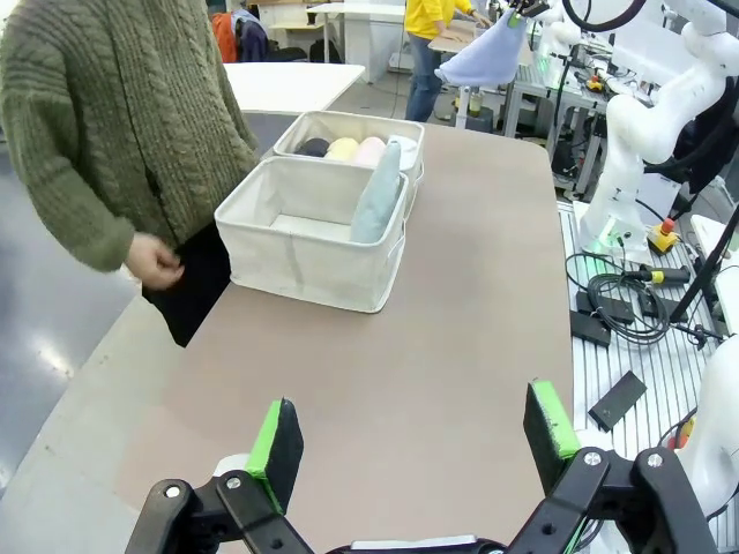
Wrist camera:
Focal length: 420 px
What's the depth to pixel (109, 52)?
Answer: approx. 47.8 centimeters
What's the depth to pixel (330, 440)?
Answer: approx. 52.0 centimeters
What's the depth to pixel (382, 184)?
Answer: approx. 65.9 centimeters
